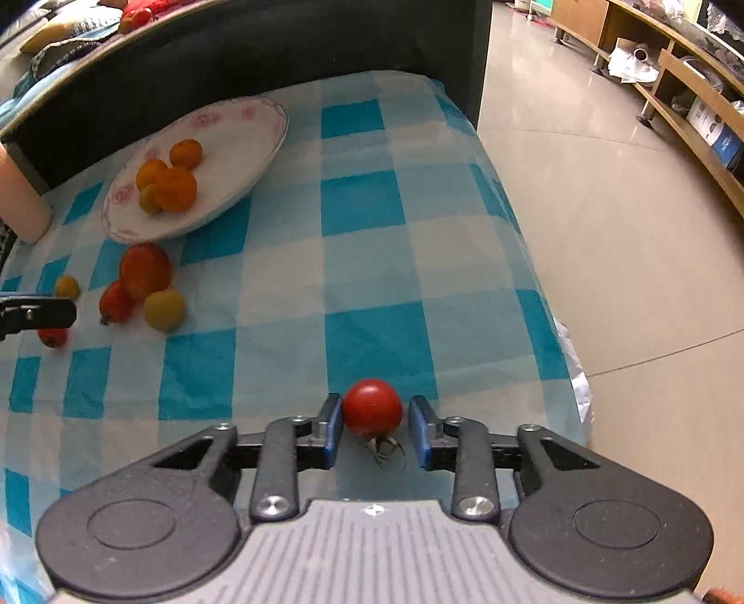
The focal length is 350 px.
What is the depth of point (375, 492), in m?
0.155
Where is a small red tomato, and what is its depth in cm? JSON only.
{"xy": [117, 305], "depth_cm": 20.1}
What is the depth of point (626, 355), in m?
0.454
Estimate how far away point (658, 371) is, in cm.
43.8
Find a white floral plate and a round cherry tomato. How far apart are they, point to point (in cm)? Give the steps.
White floral plate: at (241, 135), depth ~ 27.1 cm
Round cherry tomato: at (370, 405), depth ~ 13.4 cm
Difference in the image plane ~ 24.1 cm
Depth difference = 27.1 - 13.4 = 13.7 cm
Distance = sqrt(difference in the image plane**2 + depth difference**2) = sqrt(24.1**2 + 13.7**2) = 27.7 cm
